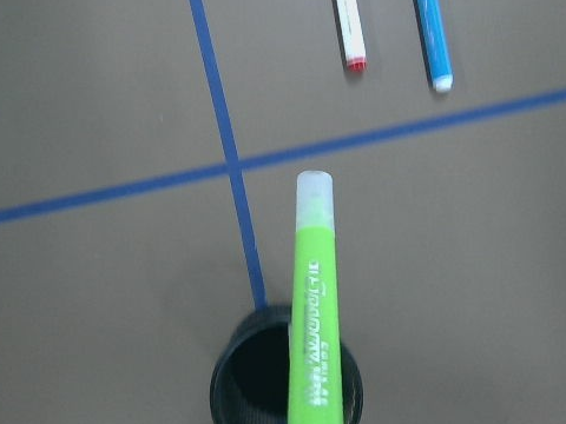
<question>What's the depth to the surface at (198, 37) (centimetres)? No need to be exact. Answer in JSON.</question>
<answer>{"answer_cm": 43}</answer>
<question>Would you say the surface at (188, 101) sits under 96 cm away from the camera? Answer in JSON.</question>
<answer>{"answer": true}</answer>
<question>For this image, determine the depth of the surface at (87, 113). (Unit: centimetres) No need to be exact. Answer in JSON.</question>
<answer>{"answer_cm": 43}</answer>
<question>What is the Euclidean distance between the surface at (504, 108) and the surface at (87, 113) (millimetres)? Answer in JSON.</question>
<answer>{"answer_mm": 331}</answer>
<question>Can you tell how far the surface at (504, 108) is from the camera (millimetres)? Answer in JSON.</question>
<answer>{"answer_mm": 435}</answer>
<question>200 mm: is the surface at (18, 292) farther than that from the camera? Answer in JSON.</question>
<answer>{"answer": true}</answer>
